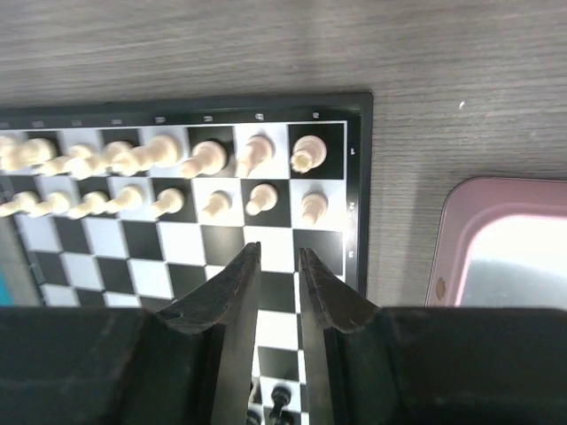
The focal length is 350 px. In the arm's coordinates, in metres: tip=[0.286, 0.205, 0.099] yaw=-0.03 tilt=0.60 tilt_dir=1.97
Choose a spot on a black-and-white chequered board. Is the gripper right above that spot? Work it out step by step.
Black-and-white chequered board: at (127, 258)
Spot straight below the gripper: (306, 213)
Offset right in the picture: about -0.136 m
Offset up in the picture: about -0.052 m
Picture right, in the arm's axes = (cos(yaw), sin(yaw)) = (cos(-0.03), sin(-0.03)) = (1.000, -0.030)
Picture up, in the arm's axes = (-sin(yaw), cos(yaw)) = (0.030, 1.000)
Move = offset right * picture right + offset up * picture up = -0.136 * (1.000, -0.030) + (-0.052) * (0.030, 1.000) = (-0.138, -0.048) m
Target = tip + move = (0.286, 0.205) + (-0.138, -0.048) = (0.148, 0.157) m
Length of the move = sqrt((-0.138)^2 + (-0.048)^2) = 0.146 m
Lined up (within 0.02 m)? 0.146 >= 0.02, so no
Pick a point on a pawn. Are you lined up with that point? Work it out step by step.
Pawn: at (264, 194)
Spot straight below the gripper: (306, 213)
Offset right in the picture: about -0.026 m
Offset up in the picture: about 0.009 m
Picture right, in the arm's axes = (cos(yaw), sin(yaw)) = (cos(-0.03), sin(-0.03)) = (1.000, -0.030)
Picture up, in the arm's axes = (-sin(yaw), cos(yaw)) = (0.030, 1.000)
Move = offset right * picture right + offset up * picture up = -0.026 * (1.000, -0.030) + 0.009 * (0.030, 1.000) = (-0.026, 0.010) m
Target = tip + move = (0.286, 0.205) + (-0.026, 0.010) = (0.260, 0.215) m
Length of the move = sqrt((-0.026)^2 + 0.010^2) = 0.028 m
Lined up (within 0.02 m)? 0.028 >= 0.02, so no
